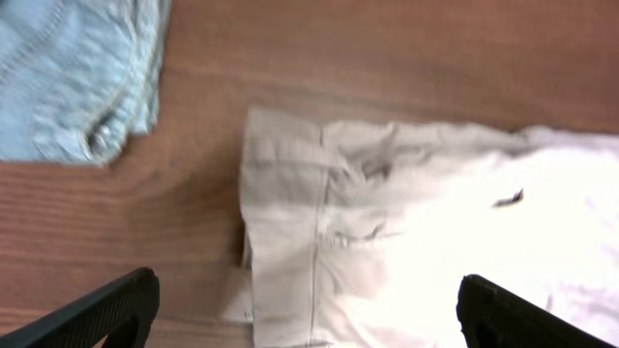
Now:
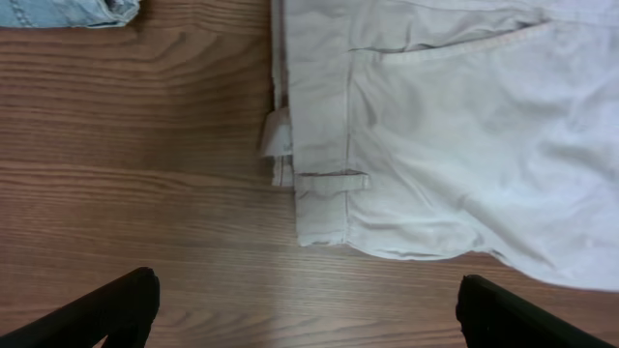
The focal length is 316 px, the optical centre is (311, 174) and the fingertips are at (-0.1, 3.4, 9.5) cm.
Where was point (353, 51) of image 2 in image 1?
[319, 236]
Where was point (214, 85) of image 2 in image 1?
[180, 219]
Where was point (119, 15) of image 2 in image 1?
[98, 156]
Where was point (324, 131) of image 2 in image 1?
[288, 304]
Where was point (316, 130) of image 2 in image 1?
[280, 302]
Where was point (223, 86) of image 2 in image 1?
[190, 220]
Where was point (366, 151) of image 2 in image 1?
[330, 319]
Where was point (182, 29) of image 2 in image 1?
[157, 167]
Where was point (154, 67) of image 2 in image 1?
[118, 201]
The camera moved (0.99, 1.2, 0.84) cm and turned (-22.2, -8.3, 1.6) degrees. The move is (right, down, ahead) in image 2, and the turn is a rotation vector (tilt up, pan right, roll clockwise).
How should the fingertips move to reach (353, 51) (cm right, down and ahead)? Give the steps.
In image 1: (319, 236)
Lens distortion: too large to triangulate
Depth: about 26.3 cm
Right of the camera = (x - centre x) * depth / focal length = (353 - 311) * 26.3 / 316 = 3.5 cm
Down from the camera = (y - centre y) * depth / focal length = (51 - 174) * 26.3 / 316 = -10.2 cm
From the fingertips = (right, down, depth) - fingertips = (3.5, -10.2, 26.3) - (-0.1, 3.4, 9.5) = (3.6, -13.6, 16.8) cm
Between the fingers? no
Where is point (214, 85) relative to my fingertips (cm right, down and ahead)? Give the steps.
In image 1: (180, 219)
Lens distortion: small, but the point shifts too little to triangulate reliably
Depth: about 27.0 cm
Right of the camera = (x - centre x) * depth / focal length = (214 - 311) * 27.0 / 316 = -8.3 cm
Down from the camera = (y - centre y) * depth / focal length = (85 - 174) * 27.0 / 316 = -7.6 cm
From the fingertips = (right, down, depth) - fingertips = (-8.3, -7.6, 27.0) - (-0.1, 3.4, 9.5) = (-8.2, -11.0, 17.5) cm
Between the fingers? no
